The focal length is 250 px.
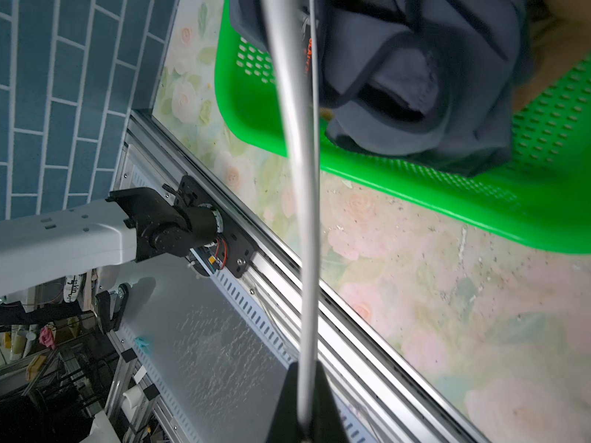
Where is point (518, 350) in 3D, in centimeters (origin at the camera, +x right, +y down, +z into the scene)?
(22.3, 12.0, 24.1)

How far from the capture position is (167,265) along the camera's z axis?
53.1 centimetres

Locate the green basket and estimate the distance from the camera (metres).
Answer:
(518, 215), 0.164 metres

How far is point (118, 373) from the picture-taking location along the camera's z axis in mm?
650

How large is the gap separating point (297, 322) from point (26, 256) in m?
0.304

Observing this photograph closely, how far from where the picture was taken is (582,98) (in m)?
0.204

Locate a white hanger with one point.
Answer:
[307,230]

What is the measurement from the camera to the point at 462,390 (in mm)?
270

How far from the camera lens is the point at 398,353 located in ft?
0.999

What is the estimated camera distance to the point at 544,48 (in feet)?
0.668

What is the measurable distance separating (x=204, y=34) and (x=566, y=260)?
0.538m

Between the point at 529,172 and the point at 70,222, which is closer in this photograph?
the point at 529,172

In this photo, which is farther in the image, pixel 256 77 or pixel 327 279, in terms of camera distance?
pixel 327 279

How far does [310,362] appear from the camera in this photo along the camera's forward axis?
0.224 feet

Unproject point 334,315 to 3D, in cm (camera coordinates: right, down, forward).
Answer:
(5.4, 12.1, 34.0)

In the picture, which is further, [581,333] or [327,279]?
[327,279]

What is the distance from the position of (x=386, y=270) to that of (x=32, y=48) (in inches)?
23.06

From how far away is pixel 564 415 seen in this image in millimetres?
226

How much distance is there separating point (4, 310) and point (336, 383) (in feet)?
4.398
